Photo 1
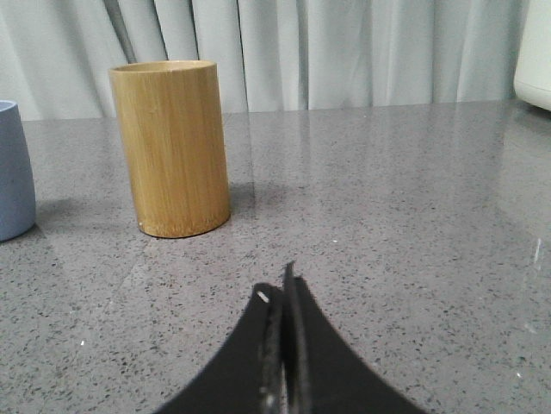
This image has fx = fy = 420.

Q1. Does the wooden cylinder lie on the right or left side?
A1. left

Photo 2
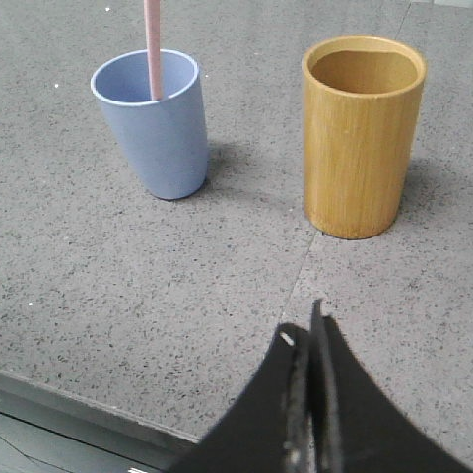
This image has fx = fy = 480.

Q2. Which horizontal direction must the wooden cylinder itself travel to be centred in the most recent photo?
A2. left

